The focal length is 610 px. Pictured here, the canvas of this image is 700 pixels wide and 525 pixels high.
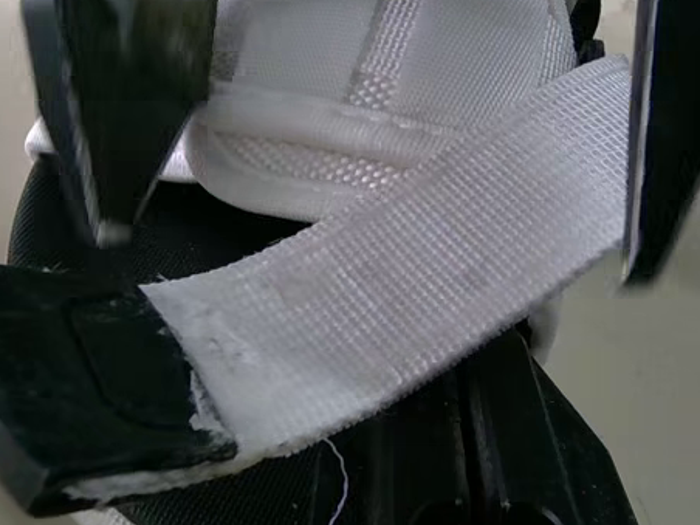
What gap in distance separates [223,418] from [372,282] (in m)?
0.019

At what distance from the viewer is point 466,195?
66 mm

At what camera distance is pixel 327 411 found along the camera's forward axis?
0.185 feet

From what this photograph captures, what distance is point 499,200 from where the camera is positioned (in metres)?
0.065

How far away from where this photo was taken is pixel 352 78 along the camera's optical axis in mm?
84

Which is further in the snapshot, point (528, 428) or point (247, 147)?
point (247, 147)

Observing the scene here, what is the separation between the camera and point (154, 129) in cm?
7.7

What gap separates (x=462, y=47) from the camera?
0.291 ft

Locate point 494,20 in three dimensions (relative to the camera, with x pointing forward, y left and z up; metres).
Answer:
(0.091, -0.022, 0.036)

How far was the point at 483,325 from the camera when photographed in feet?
0.199

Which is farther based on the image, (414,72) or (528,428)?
(414,72)

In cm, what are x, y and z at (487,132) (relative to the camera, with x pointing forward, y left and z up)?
(7.0, -1.6, 1.5)

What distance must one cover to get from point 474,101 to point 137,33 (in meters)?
0.044

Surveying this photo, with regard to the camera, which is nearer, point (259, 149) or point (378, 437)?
point (378, 437)

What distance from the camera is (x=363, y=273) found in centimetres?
6.2

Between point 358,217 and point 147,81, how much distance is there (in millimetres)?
31

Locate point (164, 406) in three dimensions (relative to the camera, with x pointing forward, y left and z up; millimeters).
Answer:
(52, 15, -12)

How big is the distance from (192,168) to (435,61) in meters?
0.038

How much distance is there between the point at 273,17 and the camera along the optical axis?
0.088m

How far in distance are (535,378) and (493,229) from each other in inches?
0.66

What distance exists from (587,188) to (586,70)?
0.068 feet
